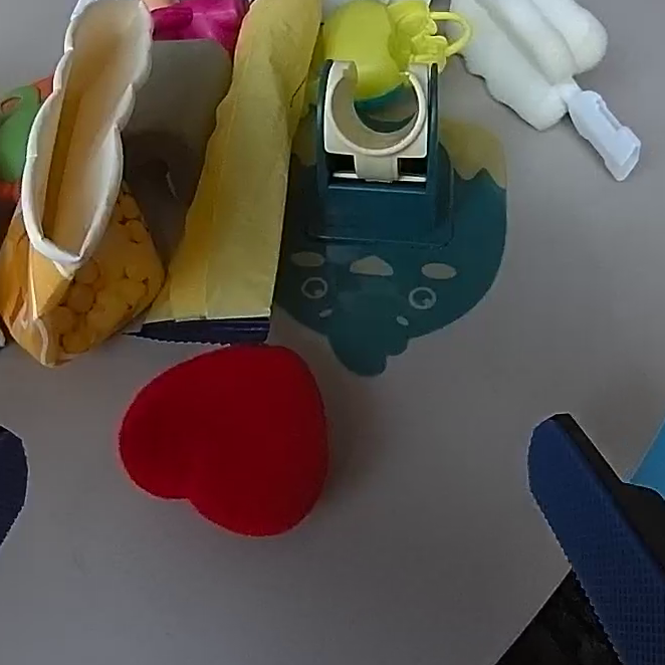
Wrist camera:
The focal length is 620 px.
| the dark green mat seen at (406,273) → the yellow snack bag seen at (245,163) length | 6 cm. |
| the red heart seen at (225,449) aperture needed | 5 cm. |
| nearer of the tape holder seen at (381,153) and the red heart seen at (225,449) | The red heart. |
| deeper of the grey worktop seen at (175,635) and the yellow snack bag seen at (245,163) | The yellow snack bag. |
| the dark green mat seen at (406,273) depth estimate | 18 cm. |
